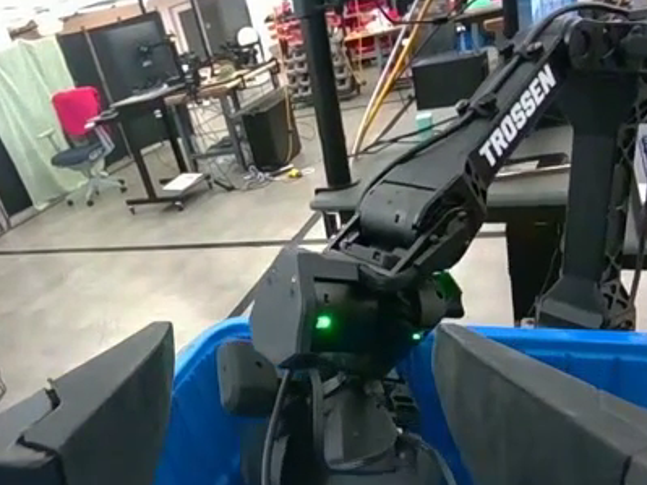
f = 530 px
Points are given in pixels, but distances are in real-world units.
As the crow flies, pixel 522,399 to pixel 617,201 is 48 centimeters.
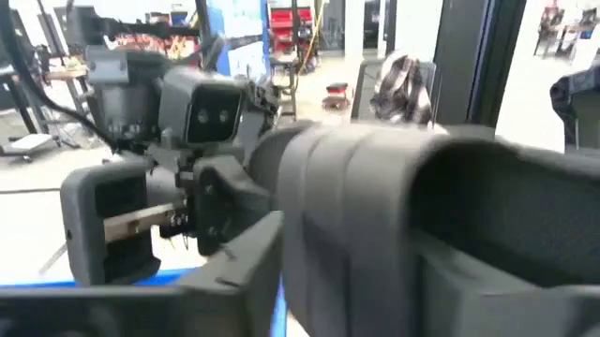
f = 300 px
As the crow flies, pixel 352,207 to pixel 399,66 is 169 centimeters.
